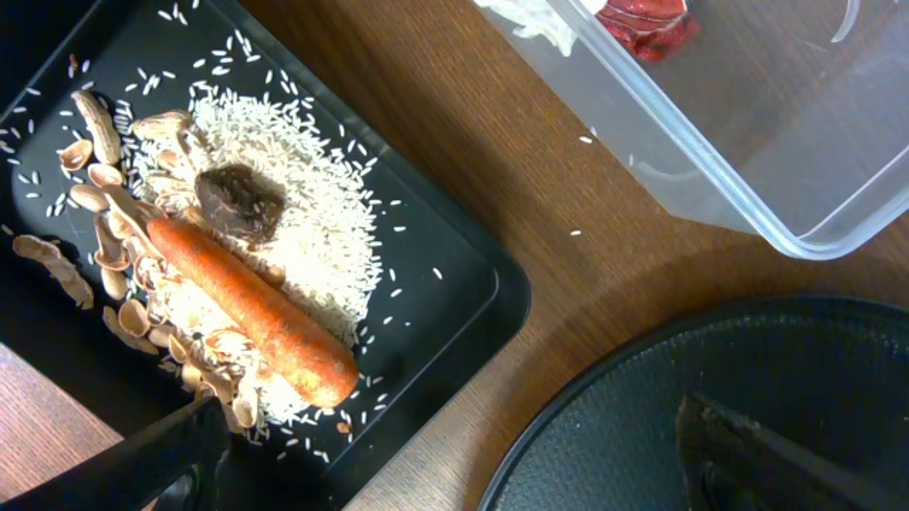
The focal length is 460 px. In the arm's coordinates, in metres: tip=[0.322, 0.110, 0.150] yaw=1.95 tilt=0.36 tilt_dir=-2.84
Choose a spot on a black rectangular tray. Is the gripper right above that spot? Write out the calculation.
Black rectangular tray: pixel (469, 270)
Spot straight below the gripper: (446, 292)
Error right in the picture ≈ 0.012 m
Error up in the picture ≈ 0.012 m
Picture right, in the arm's axes = (cos(yaw), sin(yaw)) = (cos(1.95), sin(1.95)) = (-0.370, 0.929)
Picture up, in the arm's axes = (-sin(yaw), cos(yaw)) = (-0.929, -0.370)
Move = error right * picture right + error up * picture up = 0.012 * (-0.370, 0.929) + 0.012 * (-0.929, -0.370) = (-0.016, 0.007) m
Target = tip + move = (0.322, 0.110) + (-0.016, 0.007) = (0.306, 0.117) m
Distance to move = sqrt((-0.016)^2 + 0.007^2) = 0.017 m
Lined up (within 0.02 m)? 0.017 < 0.02, so yes
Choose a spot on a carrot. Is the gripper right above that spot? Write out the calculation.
Carrot: pixel (250, 307)
Spot straight below the gripper: (446, 292)
Error right in the picture ≈ -0.095 m
Error up in the picture ≈ -0.004 m
Picture right, in the arm's axes = (cos(yaw), sin(yaw)) = (cos(1.95), sin(1.95)) = (-0.370, 0.929)
Picture up, in the arm's axes = (-sin(yaw), cos(yaw)) = (-0.929, -0.370)
Move = error right * picture right + error up * picture up = -0.095 * (-0.370, 0.929) + (-0.004) * (-0.929, -0.370) = (0.039, -0.087) m
Target = tip + move = (0.322, 0.110) + (0.039, -0.087) = (0.361, 0.023) m
Distance to move = sqrt(0.039^2 + (-0.087)^2) = 0.095 m
Lined up (within 0.02 m)? 0.095 >= 0.02, so no
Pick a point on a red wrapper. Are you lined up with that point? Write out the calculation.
Red wrapper: pixel (646, 22)
Spot straight below the gripper: (446, 292)
Error right in the picture ≈ 0.097 m
Error up in the picture ≈ 0.138 m
Picture right, in the arm's axes = (cos(yaw), sin(yaw)) = (cos(1.95), sin(1.95)) = (-0.370, 0.929)
Picture up, in the arm's axes = (-sin(yaw), cos(yaw)) = (-0.929, -0.370)
Move = error right * picture right + error up * picture up = 0.097 * (-0.370, 0.929) + 0.138 * (-0.929, -0.370) = (-0.164, 0.039) m
Target = tip + move = (0.322, 0.110) + (-0.164, 0.039) = (0.158, 0.149) m
Distance to move = sqrt((-0.164)^2 + 0.039^2) = 0.169 m
Lined up (within 0.02 m)? 0.169 >= 0.02, so no
